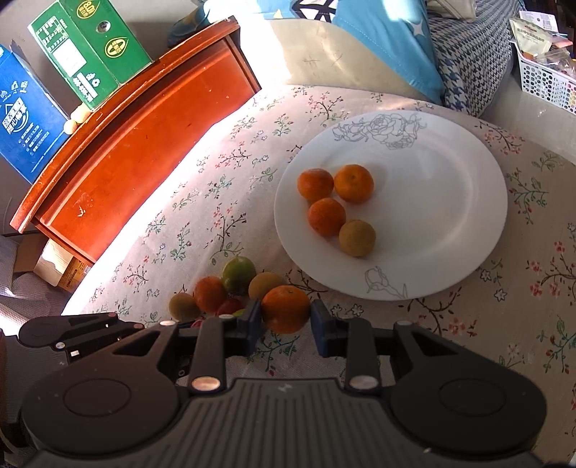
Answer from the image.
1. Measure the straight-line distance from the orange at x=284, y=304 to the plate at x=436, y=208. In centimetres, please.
Around 14.2 cm.
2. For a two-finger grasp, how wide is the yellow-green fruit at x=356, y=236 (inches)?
My estimate is 1.0 in.
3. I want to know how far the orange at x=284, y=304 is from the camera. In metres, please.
The orange at x=284, y=304 sits about 0.132 m away.
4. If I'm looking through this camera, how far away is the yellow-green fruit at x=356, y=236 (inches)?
The camera is 7.1 in from the yellow-green fruit at x=356, y=236.
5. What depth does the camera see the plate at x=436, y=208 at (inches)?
It's 7.3 in away.
